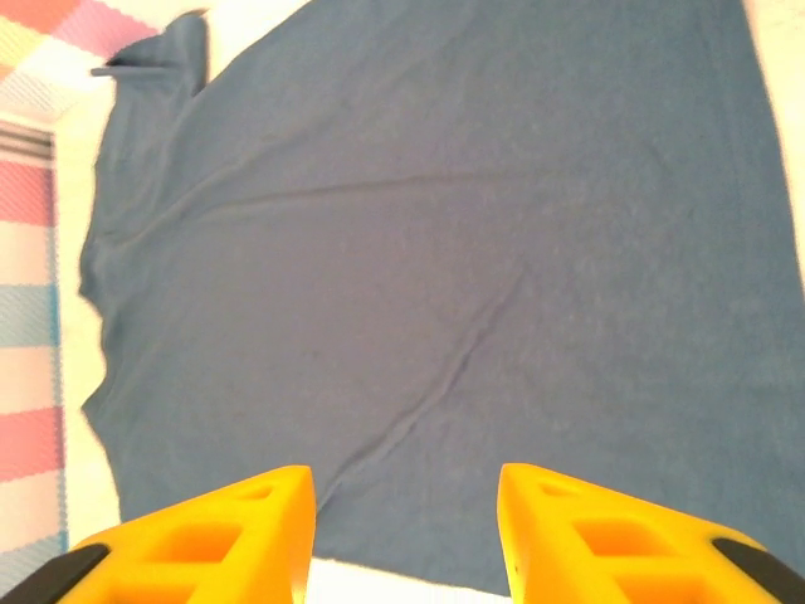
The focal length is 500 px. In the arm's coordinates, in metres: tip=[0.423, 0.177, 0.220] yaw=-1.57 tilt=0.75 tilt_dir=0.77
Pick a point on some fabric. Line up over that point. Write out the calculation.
Fabric: pixel (443, 242)
Spot straight below the gripper: (613, 383)
Offset right in the image ≈ -0.101 m
Offset up in the image ≈ 0.087 m
Image right, in the arm's axes = (cos(yaw), sin(yaw)) = (cos(-1.57), sin(-1.57)) = (0.001, -1.000)
Image up, in the arm's axes = (-sin(yaw), cos(yaw)) = (1.000, 0.001)
Move = offset right × image right + offset up × image up = -0.101 × (0.001, -1.000) + 0.087 × (1.000, 0.001) = (0.087, 0.101) m
Goal = tip + move = (0.423, 0.177) + (0.087, 0.101) = (0.510, 0.278) m
Distance to move = √(0.087² + 0.101²) = 0.133 m
Lined up before the move (within 0.02 m)? 0.133 ≥ 0.02, so no
